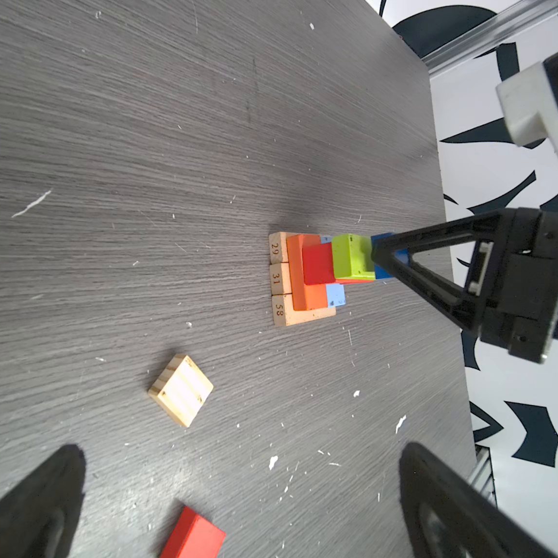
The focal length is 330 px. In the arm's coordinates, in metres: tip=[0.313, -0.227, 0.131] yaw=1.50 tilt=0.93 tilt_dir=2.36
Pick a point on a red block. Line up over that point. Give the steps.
Red block: pixel (195, 540)
Spot straight below the gripper: (96, 408)
Gap right in the picture: about 0.060 m
Gap up in the picture: about -0.077 m
Picture right, in the arm's axes = (cos(yaw), sin(yaw)) = (cos(1.50), sin(1.50)) = (0.071, 0.997)
Picture up, in the arm's axes = (-sin(yaw), cos(yaw)) = (-0.997, 0.071)
Move = gap right * picture right + gap up * picture up = 0.060 * (0.071, 0.997) + (-0.077) * (-0.997, 0.071) = (0.081, 0.054) m
Target = tip + move = (0.313, -0.227) + (0.081, 0.054) = (0.394, -0.173) m
Length of the move = sqrt(0.081^2 + 0.054^2) = 0.097 m
Lined up to begin with (within 0.02 m)? 0.097 >= 0.02, so no
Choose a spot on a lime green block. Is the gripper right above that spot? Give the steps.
Lime green block: pixel (353, 265)
Spot straight below the gripper: (96, 408)
Gap right in the picture: about 0.146 m
Gap up in the picture: about 0.083 m
Picture right, in the arm's axes = (cos(yaw), sin(yaw)) = (cos(1.50), sin(1.50)) = (0.071, 0.997)
Picture up, in the arm's axes = (-sin(yaw), cos(yaw)) = (-0.997, 0.071)
Move = gap right * picture right + gap up * picture up = 0.146 * (0.071, 0.997) + 0.083 * (-0.997, 0.071) = (-0.072, 0.151) m
Target = tip + move = (0.313, -0.227) + (-0.072, 0.151) = (0.241, -0.076) m
Length of the move = sqrt((-0.072)^2 + 0.151^2) = 0.167 m
Lined up (within 0.02 m)? 0.167 >= 0.02, so no
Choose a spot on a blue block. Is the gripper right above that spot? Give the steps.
Blue block: pixel (334, 298)
Spot straight below the gripper: (96, 408)
Gap right in the picture: about 0.186 m
Gap up in the picture: about 0.068 m
Picture right, in the arm's axes = (cos(yaw), sin(yaw)) = (cos(1.50), sin(1.50)) = (0.071, 0.997)
Picture up, in the arm's axes = (-sin(yaw), cos(yaw)) = (-0.997, 0.071)
Move = gap right * picture right + gap up * picture up = 0.186 * (0.071, 0.997) + 0.068 * (-0.997, 0.071) = (-0.055, 0.190) m
Target = tip + move = (0.313, -0.227) + (-0.055, 0.190) = (0.258, -0.037) m
Length of the move = sqrt((-0.055)^2 + 0.190^2) = 0.198 m
Lined up (within 0.02 m)? 0.198 >= 0.02, so no
